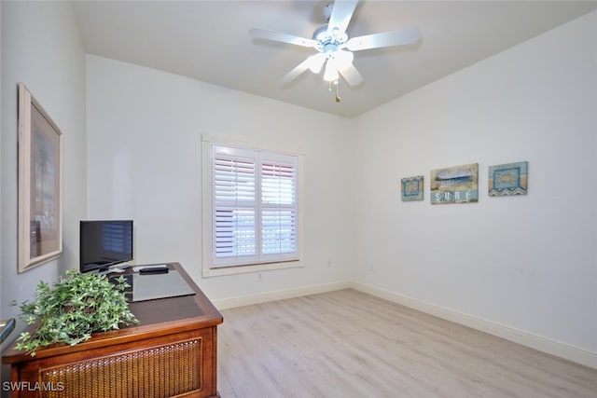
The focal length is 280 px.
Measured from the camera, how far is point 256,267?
370cm

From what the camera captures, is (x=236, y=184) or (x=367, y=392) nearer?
(x=367, y=392)

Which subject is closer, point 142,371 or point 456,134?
point 142,371

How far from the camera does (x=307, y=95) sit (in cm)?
376

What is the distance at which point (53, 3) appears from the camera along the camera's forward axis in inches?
65.4

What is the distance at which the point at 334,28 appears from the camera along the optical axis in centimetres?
193

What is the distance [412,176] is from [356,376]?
8.11 ft

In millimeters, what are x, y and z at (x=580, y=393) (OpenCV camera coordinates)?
(1877, 1297, 1838)

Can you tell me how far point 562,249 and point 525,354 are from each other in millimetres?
948

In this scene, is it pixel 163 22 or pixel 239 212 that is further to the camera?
pixel 239 212

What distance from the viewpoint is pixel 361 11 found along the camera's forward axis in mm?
2174

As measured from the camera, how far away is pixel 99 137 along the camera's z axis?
2855mm

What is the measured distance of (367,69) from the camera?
10.1ft

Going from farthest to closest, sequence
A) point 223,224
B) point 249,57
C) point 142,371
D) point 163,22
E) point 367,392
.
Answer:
point 223,224 > point 249,57 > point 163,22 > point 367,392 > point 142,371

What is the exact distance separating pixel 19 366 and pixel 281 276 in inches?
125

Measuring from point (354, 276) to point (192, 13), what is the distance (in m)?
3.96

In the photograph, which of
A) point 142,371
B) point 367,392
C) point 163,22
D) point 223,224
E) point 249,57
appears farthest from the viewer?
point 223,224

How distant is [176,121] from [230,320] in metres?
2.38

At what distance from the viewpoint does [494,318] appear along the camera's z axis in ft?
8.98

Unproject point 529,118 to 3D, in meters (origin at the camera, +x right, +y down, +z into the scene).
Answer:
(2.13, -0.74, 2.55)

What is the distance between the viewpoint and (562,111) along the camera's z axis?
2352 mm

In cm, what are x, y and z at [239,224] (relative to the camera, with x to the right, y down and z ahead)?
(-77, 33, 360)

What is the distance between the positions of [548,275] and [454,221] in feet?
3.04
